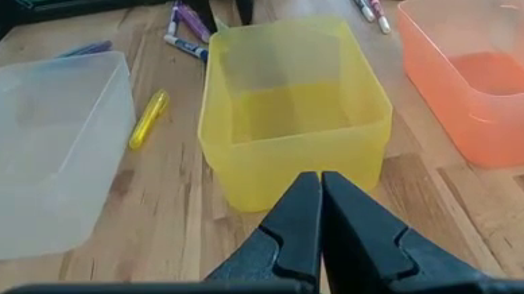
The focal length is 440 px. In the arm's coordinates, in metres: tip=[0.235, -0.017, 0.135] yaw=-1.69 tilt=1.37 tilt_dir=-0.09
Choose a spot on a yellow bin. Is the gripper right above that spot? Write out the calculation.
Yellow bin: at (290, 113)
Where the gripper would land: below the image
Error right in the image ≈ -0.020 m
Error up in the image ≈ 0.263 m
Image right, in the arm's axes = (cos(yaw), sin(yaw)) = (cos(-1.69), sin(-1.69)) = (-0.119, -0.993)
Image up, in the arm's axes = (-sin(yaw), cos(yaw)) = (0.993, -0.119)
Move = error right · image right + error up · image up = -0.020 · (-0.119, -0.993) + 0.263 · (0.993, -0.119) = (0.264, -0.011) m
Target = tip + move = (0.235, -0.017) + (0.264, -0.011) = (0.499, -0.028) m
Distance to move = √(0.264² + (-0.011)²) = 0.264 m
Lined up (within 0.02 m)? 0.264 ≥ 0.02, so no
